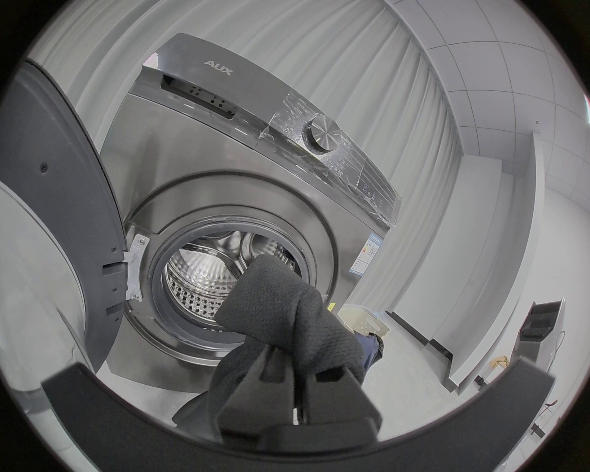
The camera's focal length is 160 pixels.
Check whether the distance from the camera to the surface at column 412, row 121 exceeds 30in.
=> yes
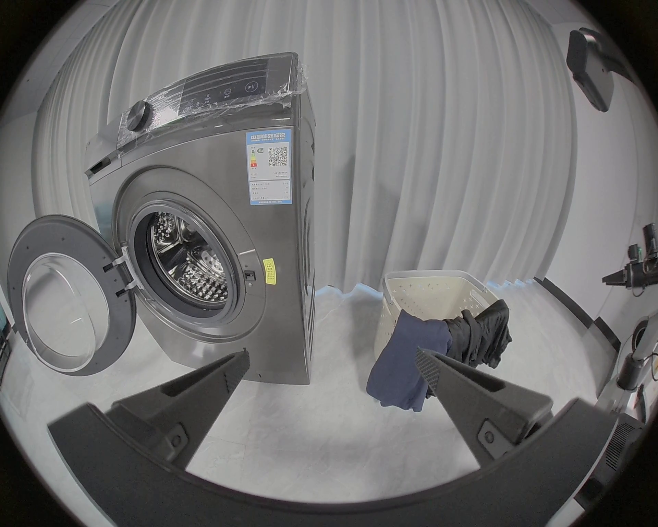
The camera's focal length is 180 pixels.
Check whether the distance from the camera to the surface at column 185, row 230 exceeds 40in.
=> no
